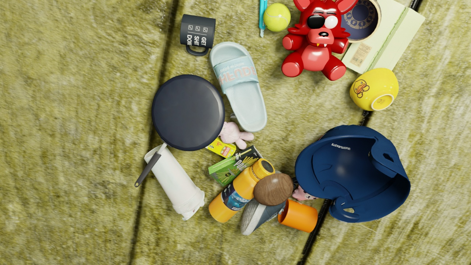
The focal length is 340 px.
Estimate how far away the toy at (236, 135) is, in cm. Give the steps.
Opposite edges: (222, 127), (253, 139)
True span parallel to the image plane ≈ 9.3 cm
Apparent span = √((253 − 222)² + (139 − 127)²) = 33 px
Depth = focal length × true span ÷ apparent span = 340 × 9.3 ÷ 33 = 95.8 cm
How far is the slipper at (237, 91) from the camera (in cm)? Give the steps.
Opposite edges: (222, 42), (259, 130)
True span parallel to the image plane ≈ 24.3 cm
Apparent span = √((259 − 222)² + (130 − 42)²) = 95 px
Depth = focal length × true span ÷ apparent span = 340 × 24.3 ÷ 95 = 87.0 cm
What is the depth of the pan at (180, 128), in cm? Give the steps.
Opposite edges: (209, 82), (135, 186)
True span parallel to the image plane ≈ 33.7 cm
Apparent span = √((209 − 135)² + (186 − 82)²) = 128 px
Depth = focal length × true span ÷ apparent span = 340 × 33.7 ÷ 128 = 89.5 cm
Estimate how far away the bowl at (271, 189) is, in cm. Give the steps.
Opposite edges: (253, 189), (293, 188)
True span parallel to the image plane ≈ 10.9 cm
Apparent span = √((293 − 253)² + (189 − 188)²) = 40 px
Depth = focal length × true span ÷ apparent span = 340 × 10.9 ÷ 40 = 92.7 cm
